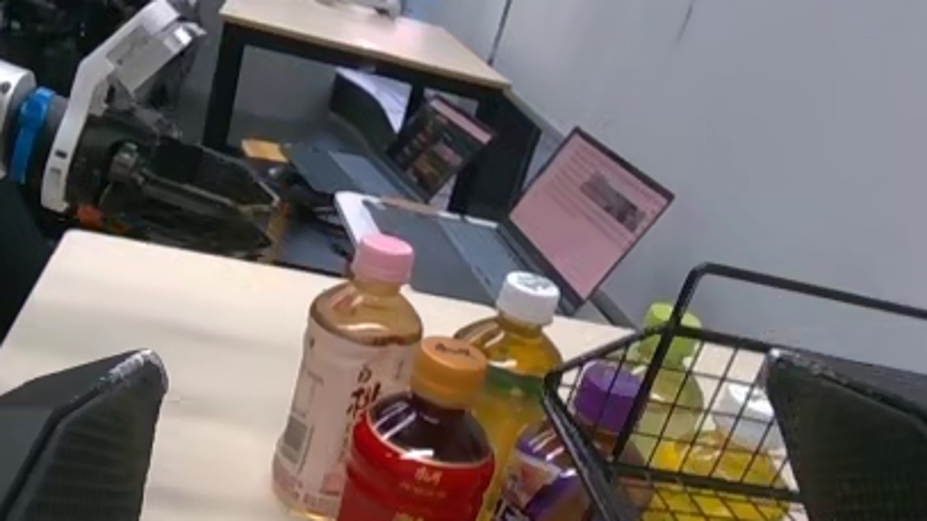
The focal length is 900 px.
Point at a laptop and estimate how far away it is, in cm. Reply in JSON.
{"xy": [577, 187], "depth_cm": 140.4}
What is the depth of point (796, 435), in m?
0.10
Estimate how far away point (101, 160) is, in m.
0.46
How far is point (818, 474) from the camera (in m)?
0.09
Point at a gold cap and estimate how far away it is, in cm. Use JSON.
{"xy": [452, 365], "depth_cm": 35.7}
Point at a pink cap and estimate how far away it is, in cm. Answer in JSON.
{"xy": [386, 258], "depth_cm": 45.1}
